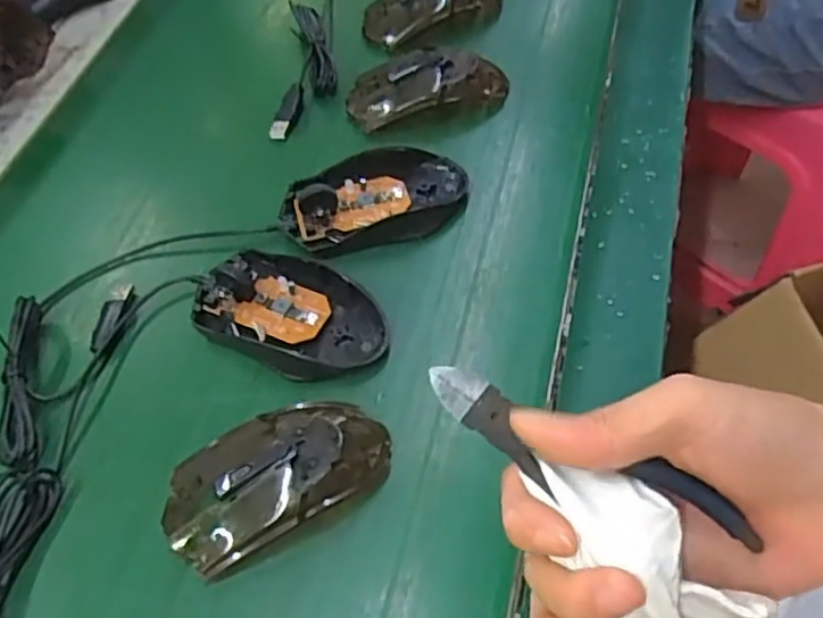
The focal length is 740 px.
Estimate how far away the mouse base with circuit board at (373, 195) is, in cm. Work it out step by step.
Endpoints: (278, 218), (467, 177)
Physical size ≈ 11.9 cm
Apparent size = √((467 - 278)² + (218 - 177)²) = 193 px
Distance from the camera = focal length · physical size / apparent size = 740 · 11.9 / 193 = 45.6 cm
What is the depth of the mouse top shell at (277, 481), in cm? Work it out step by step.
Endpoints: (165, 536), (382, 424)
Physical size ≈ 11.6 cm
Apparent size = √((382 - 165)² + (536 - 424)²) = 244 px
Distance from the camera = focal length · physical size / apparent size = 740 · 11.6 / 244 = 35.2 cm
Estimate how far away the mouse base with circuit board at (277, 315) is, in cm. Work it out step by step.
Endpoints: (209, 273), (383, 356)
Physical size ≈ 10.7 cm
Apparent size = √((383 - 209)² + (356 - 273)²) = 193 px
Distance from the camera = focal length · physical size / apparent size = 740 · 10.7 / 193 = 41.0 cm
